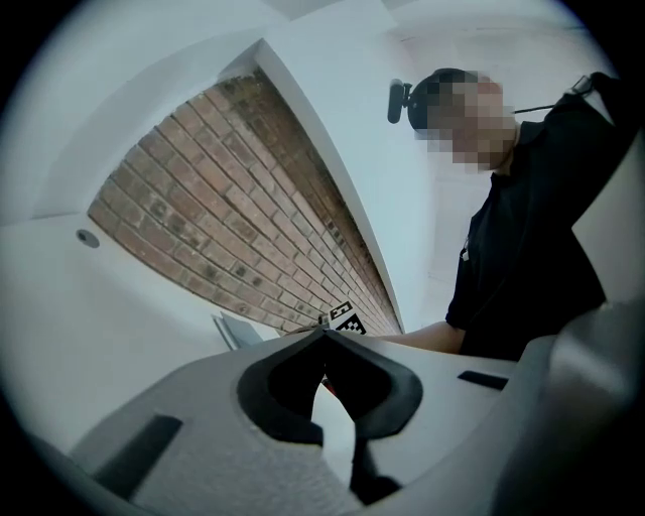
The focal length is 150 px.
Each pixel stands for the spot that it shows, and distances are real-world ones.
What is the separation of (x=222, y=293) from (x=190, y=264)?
0.15m

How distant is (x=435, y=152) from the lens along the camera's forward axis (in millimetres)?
1457

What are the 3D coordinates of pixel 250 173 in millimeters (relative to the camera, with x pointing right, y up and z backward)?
(-237, 271, -441)

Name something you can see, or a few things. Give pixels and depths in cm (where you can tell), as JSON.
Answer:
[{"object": "person", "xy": [523, 233]}, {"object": "notebook", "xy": [233, 330], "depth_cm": 40.0}]

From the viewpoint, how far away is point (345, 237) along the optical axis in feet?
2.81

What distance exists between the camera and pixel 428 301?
3907 mm

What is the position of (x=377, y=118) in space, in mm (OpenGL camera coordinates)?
(272, 679, -576)

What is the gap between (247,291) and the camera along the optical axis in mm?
535

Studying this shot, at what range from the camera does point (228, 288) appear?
0.48m

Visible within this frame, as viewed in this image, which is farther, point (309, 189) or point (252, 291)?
point (309, 189)

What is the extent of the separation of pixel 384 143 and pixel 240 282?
37.11 inches

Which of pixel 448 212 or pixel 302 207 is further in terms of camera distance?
pixel 448 212

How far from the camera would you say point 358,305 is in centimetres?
120.4

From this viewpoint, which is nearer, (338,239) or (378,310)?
(338,239)

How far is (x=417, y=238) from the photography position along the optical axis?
5.030ft

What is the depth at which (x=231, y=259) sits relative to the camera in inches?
18.47

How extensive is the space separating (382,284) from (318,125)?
1.42 metres

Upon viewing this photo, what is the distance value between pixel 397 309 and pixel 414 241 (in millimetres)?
979
